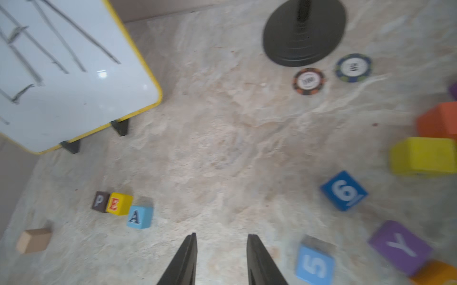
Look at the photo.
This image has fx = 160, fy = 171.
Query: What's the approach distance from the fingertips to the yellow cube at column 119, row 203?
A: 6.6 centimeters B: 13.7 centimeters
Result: B
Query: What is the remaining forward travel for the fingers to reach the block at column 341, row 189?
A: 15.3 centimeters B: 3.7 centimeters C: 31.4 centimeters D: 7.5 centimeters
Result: D
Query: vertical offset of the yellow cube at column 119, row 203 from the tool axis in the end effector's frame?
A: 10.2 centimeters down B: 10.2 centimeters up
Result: A
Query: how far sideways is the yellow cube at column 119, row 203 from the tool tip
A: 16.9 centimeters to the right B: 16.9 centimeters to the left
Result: B
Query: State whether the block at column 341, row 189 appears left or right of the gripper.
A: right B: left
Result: A
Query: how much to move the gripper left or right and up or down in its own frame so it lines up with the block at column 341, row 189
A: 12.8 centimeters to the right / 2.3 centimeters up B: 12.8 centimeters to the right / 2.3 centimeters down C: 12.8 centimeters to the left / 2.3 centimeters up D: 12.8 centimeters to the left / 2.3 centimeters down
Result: B
